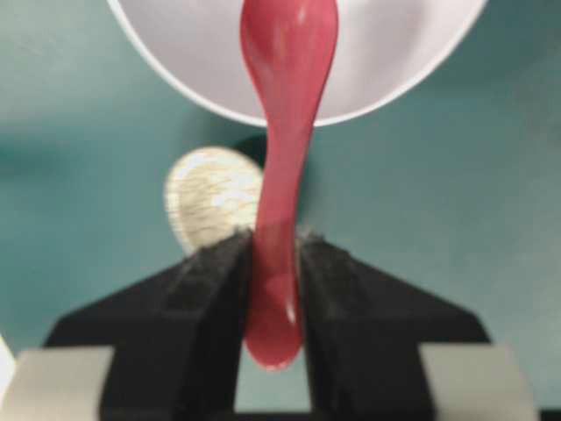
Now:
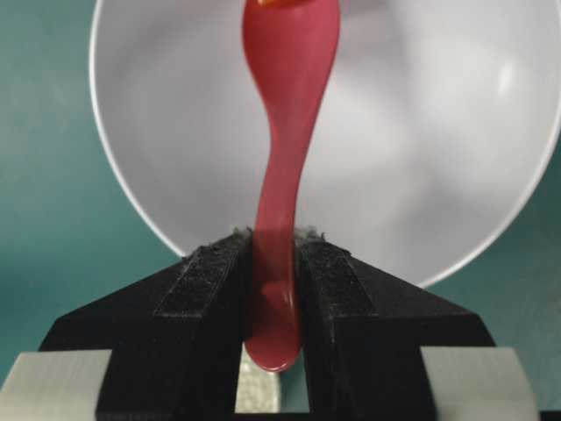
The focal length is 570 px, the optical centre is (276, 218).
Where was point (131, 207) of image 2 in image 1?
[145, 67]
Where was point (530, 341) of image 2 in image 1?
[517, 168]
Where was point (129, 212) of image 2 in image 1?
[143, 73]
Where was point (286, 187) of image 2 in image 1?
moved
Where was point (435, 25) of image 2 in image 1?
out of view
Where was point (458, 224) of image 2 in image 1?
[431, 42]
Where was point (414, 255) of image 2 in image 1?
[391, 76]
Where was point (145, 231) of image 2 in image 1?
[160, 90]
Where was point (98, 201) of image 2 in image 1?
[115, 64]
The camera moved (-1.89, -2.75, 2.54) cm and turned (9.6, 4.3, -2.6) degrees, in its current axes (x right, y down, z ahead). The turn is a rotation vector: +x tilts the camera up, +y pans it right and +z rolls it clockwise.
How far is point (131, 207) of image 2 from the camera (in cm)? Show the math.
Same point in image 1: (145, 67)
Lens distortion: small
Corrected for the turn = (145, 67) rotated by (-9.6, -4.3, 2.6) degrees = (109, 157)
Disparity in y = 157 - 207 = -50 px
Pixels from centre = 157 - 218 = -61 px
Depth = (focal length × move down - pixels from centre × move ahead) / disparity = (570 × (-2.75) - (-61) × 2.54) / (-50) = (-1567.5 - (-154.94)) / (-50) = -1412.56 / (-50) = 28.3 cm
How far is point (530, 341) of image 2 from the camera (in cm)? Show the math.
Same point in image 1: (517, 168)
Lens distortion: small
Corrected for the turn = (517, 168) rotated by (-9.6, -4.3, 2.6) degrees = (468, 274)
Disparity in y = 274 - 341 = -67 px
Pixels from centre = 274 - 218 = 56 px
Depth = (focal length × move down - pixels from centre × move ahead) / disparity = (570 × (-2.75) - 56 × 2.54) / (-67) = (-1567.5 - 142.24) / (-67) = -1709.74 / (-67) = 25.5 cm
